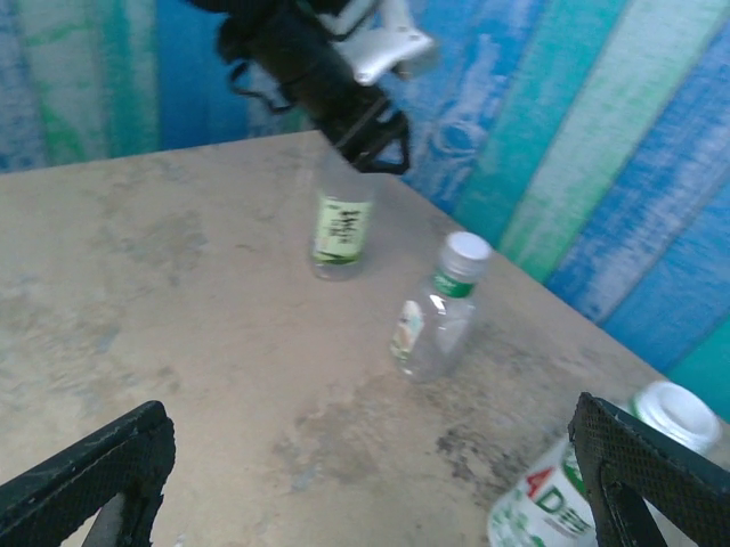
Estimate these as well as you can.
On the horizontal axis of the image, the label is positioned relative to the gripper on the left.
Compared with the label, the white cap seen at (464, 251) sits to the right in the photo.
